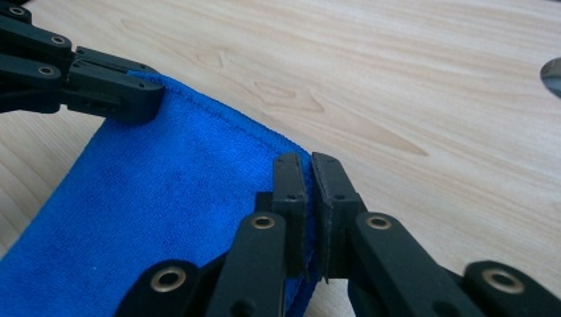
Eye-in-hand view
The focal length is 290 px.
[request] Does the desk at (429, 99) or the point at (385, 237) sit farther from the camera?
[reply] Of the desk at (429, 99) and the point at (385, 237), the one sitting further away is the desk at (429, 99).
